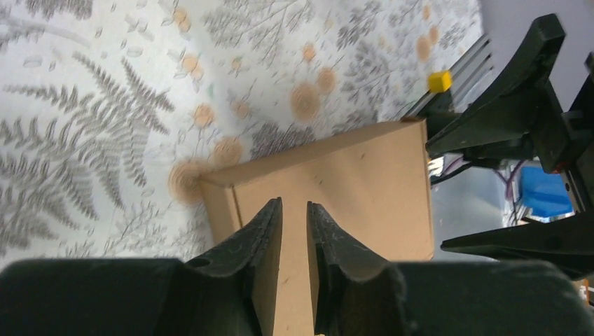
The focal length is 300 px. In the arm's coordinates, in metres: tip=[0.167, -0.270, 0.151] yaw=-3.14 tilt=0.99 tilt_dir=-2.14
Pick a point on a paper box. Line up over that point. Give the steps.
Paper box: at (351, 176)
Where the gripper would land: (190, 180)
Error right in the picture ≈ 0.130 m
Error up in the picture ≈ 0.002 m
Picture right, in the arm's axes = (cos(yaw), sin(yaw)) = (cos(-3.14), sin(-3.14)) = (-1.000, -0.002)
Picture up, in the arm's axes = (-sin(yaw), cos(yaw)) = (0.002, -1.000)
Move = error right × picture right + error up × picture up = 0.130 × (-1.000, -0.002) + 0.002 × (0.002, -1.000) = (-0.130, -0.002) m
Target = tip + move = (0.167, -0.270) + (-0.130, -0.002) = (0.037, -0.272) m
Length of the move = √((-0.130)² + (-0.002)²) = 0.130 m
Already lined up (within 0.02 m)? 0.130 ≥ 0.02, so no
